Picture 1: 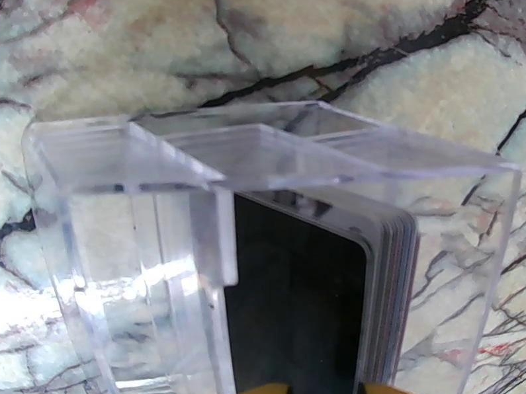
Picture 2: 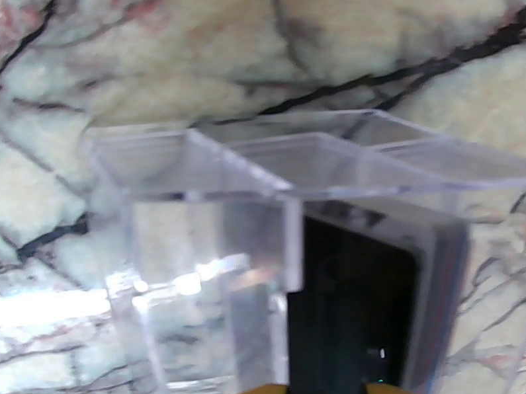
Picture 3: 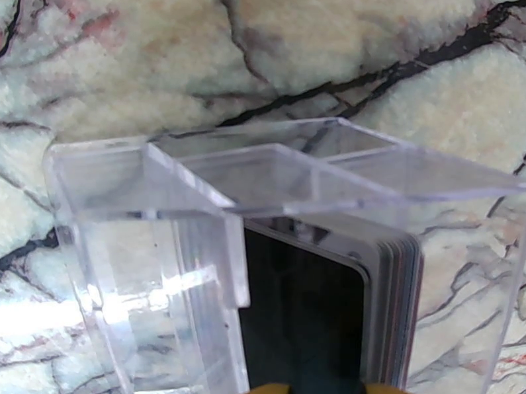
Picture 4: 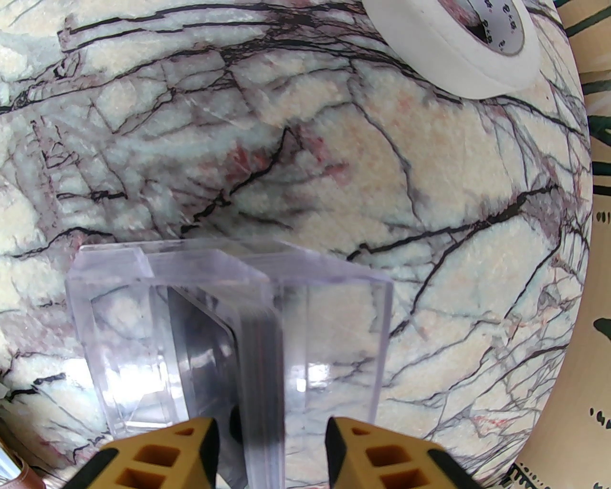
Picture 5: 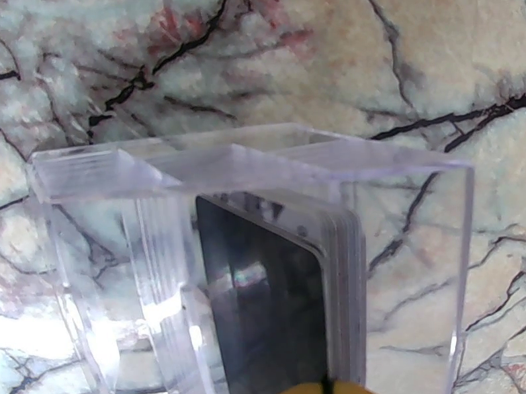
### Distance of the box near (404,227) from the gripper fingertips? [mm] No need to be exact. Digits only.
92

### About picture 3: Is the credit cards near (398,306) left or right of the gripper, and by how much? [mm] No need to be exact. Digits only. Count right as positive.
12

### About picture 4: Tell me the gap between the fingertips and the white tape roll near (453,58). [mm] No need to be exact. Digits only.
155

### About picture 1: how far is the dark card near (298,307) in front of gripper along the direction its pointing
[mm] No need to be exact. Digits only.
11

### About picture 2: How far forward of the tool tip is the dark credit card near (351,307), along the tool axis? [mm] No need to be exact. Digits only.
8

